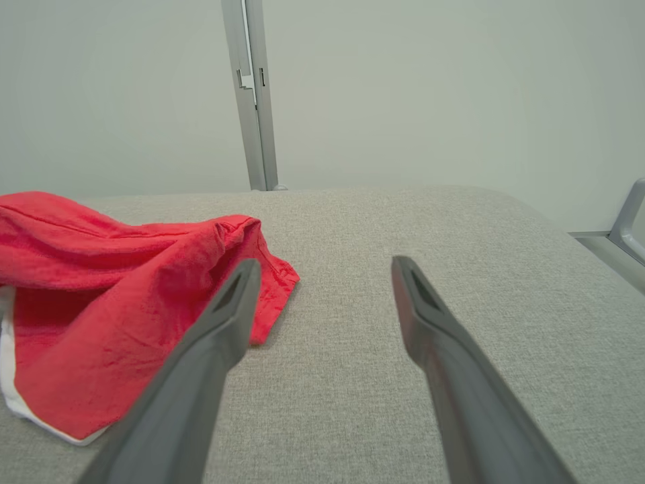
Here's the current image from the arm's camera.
How far is the grey post located at [250, 95] from me, looking through this camera? Tell me briefly.
Answer:
Depth: 67.6 centimeters.
From the camera's point of view, is the point at [105, 140] more than 100 centimeters away? Return a boolean.
Answer:
False
how far past the point at [383, 436] is the point at [371, 328], depth-wise
Tell me briefly.
Answer:
by 6.1 centimeters
The point at [213, 111] and the point at [2, 281]: which one is nearer to the camera? Tell me briefly.
Answer:
The point at [2, 281], it seems.
depth of the point at [143, 355]
Tell me briefly.
Answer:
19.3 centimeters or so.
How much distance separates the camera from the point at [427, 360]? Tell me briefly.
Answer:
7.8 centimeters or so.
Between the point at [371, 328] and the point at [427, 360], how far is it? Tell me briefly.
Answer:
Around 17.6 centimeters, point to point.
Estimate, in the real 3D scene, the distance from the point at [2, 281] to the grey post located at [250, 95]. Tell me briefly.
Answer:
Estimated: 57.2 centimeters.
